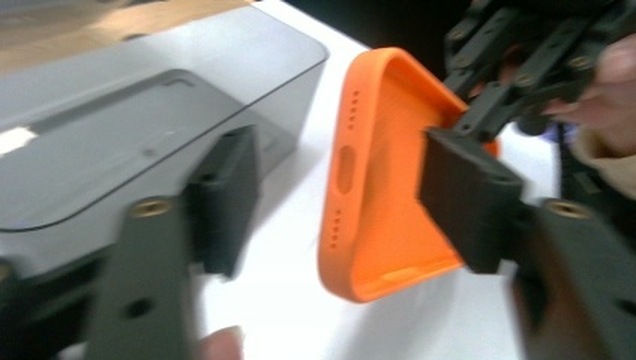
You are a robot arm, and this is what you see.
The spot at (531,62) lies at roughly 15.3 centimeters from the camera.
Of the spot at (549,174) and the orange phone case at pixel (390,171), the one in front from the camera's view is the orange phone case at pixel (390,171).
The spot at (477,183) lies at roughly 7.6 centimeters from the camera.
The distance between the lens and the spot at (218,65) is 35.4 centimeters.
